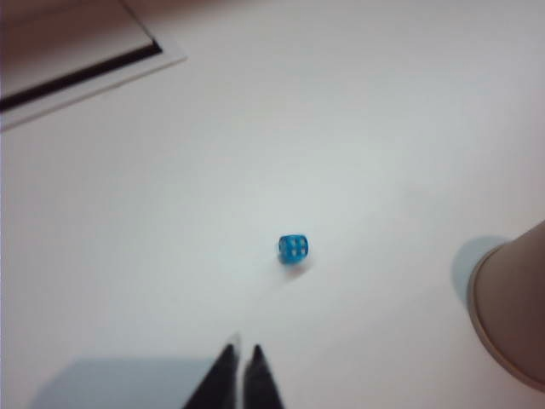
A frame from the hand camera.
Does the cup located at x=511, y=308 lie left or right of the jaws?

Right.

